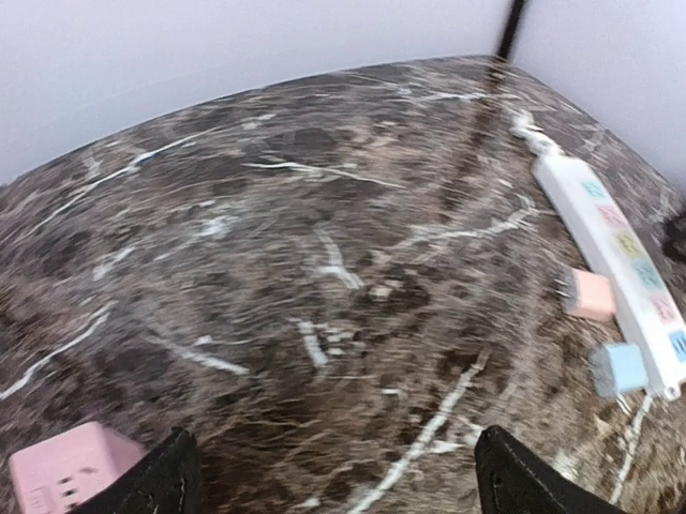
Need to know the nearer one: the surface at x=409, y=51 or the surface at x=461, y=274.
The surface at x=461, y=274
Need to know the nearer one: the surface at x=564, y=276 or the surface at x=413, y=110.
The surface at x=564, y=276
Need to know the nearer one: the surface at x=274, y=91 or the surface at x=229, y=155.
The surface at x=229, y=155
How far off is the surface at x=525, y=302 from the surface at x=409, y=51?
55.1 centimeters
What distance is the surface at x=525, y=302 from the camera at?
29.5 centimeters
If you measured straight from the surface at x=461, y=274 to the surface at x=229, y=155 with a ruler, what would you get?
27.6 centimeters
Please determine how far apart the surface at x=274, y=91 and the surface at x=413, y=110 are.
19.8 centimeters
